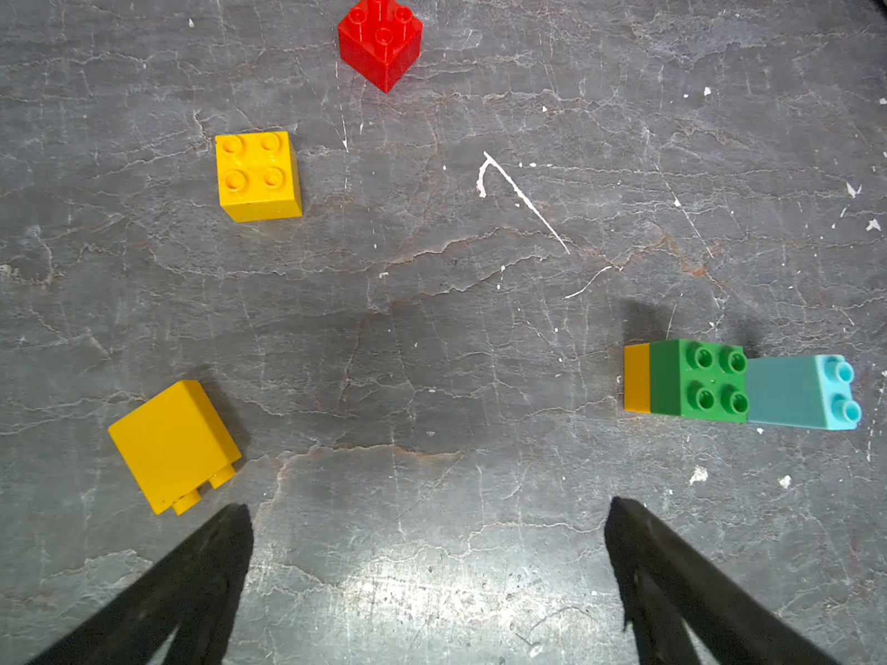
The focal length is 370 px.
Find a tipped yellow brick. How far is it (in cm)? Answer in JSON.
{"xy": [172, 443], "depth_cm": 14.9}
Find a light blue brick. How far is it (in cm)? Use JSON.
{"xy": [803, 390], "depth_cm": 17.6}
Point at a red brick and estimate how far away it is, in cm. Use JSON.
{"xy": [381, 40], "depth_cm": 18.4}
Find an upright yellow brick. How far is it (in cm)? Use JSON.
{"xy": [255, 175], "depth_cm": 16.7}
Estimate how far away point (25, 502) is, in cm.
15.2
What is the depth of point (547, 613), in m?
0.173
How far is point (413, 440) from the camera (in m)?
0.177
